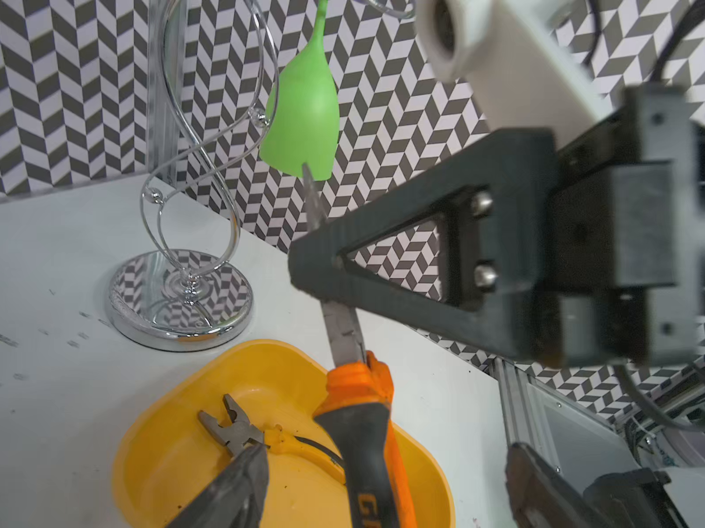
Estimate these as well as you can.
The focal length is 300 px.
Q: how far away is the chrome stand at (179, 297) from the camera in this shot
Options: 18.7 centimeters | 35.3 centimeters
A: 35.3 centimeters
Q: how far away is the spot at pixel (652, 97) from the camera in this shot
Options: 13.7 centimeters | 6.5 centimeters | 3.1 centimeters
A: 6.5 centimeters
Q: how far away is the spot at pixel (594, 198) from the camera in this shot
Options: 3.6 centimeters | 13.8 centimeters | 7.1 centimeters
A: 7.1 centimeters
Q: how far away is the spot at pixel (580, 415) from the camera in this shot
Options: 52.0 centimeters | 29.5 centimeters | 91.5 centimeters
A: 52.0 centimeters
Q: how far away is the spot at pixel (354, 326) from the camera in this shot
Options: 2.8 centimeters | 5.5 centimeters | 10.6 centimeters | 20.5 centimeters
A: 10.6 centimeters
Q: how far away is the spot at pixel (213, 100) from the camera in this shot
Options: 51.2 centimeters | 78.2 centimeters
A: 51.2 centimeters
